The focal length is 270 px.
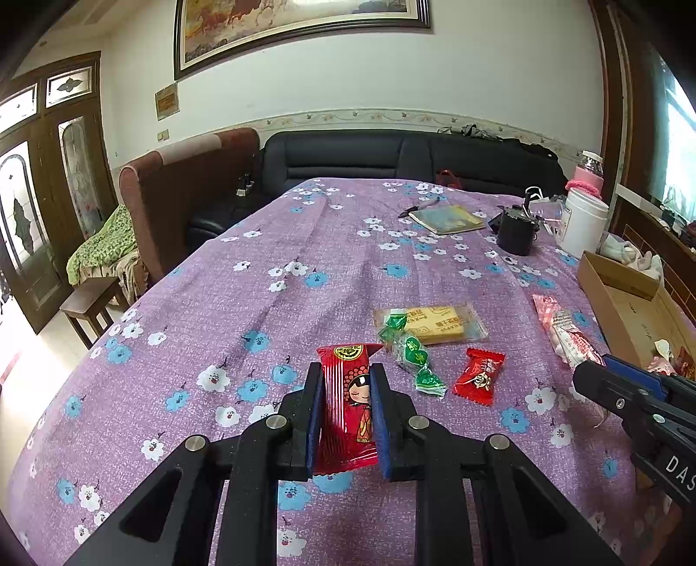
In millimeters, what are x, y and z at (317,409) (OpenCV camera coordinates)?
(-9, 39, 90)

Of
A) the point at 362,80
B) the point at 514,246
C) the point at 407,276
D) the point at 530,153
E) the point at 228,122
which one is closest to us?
the point at 407,276

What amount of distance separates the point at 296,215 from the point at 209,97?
6.308 feet

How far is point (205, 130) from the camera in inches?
61.72

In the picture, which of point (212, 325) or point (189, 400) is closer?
point (189, 400)

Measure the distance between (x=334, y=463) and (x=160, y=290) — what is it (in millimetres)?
285

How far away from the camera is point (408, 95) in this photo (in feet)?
3.91

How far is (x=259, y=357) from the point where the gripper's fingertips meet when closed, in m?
0.10

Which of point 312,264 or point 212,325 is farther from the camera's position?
point 312,264

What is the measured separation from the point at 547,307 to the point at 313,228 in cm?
31.8

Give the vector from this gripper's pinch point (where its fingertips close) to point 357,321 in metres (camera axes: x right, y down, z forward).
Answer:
(0.012, -0.016, 0.097)

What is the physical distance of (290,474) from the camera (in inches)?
2.57

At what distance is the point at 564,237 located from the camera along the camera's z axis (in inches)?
12.93

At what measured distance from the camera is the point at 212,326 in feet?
0.73

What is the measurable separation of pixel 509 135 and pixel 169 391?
1.83 meters

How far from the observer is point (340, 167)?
4.368ft

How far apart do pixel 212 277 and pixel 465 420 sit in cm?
28.7

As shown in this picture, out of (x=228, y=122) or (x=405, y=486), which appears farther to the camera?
(x=228, y=122)

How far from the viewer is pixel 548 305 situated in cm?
21.1

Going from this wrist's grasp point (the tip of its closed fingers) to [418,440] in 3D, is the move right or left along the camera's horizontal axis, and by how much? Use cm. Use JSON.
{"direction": "right", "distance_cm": 2.3}

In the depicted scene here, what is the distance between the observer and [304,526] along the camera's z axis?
0.10 m

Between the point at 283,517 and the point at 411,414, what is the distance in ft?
0.33

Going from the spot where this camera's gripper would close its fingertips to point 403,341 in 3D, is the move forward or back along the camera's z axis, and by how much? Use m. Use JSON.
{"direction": "forward", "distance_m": 0.056}

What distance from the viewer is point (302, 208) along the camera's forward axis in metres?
0.45

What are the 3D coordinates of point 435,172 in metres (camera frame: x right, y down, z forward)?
(0.468, -0.652, 1.199)

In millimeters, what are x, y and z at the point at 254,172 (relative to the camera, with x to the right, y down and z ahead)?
(-548, -785, 1441)

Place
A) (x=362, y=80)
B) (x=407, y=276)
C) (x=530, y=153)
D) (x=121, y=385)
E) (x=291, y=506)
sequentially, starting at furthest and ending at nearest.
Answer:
1. (x=362, y=80)
2. (x=530, y=153)
3. (x=407, y=276)
4. (x=121, y=385)
5. (x=291, y=506)
